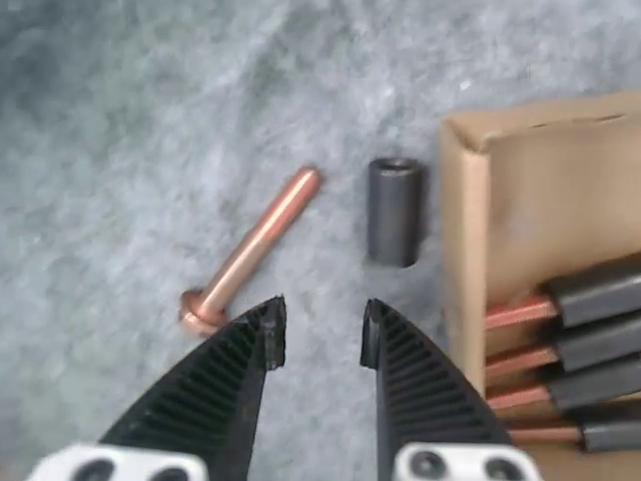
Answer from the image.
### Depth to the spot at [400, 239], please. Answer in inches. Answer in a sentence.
The spot at [400, 239] appears at a camera distance of 5.8 inches.

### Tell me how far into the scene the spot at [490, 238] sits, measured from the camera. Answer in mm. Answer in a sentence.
Measured from the camera, the spot at [490, 238] is 162 millimeters away.

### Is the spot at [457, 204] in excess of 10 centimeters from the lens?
Yes

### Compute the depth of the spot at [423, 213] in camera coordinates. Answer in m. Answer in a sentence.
The depth of the spot at [423, 213] is 0.158 meters.

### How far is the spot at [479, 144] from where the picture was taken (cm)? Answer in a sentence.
The range from the camera to the spot at [479, 144] is 11.0 centimeters.

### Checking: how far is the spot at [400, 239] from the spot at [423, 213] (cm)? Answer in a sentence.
The spot at [400, 239] and the spot at [423, 213] are 1.7 centimeters apart.

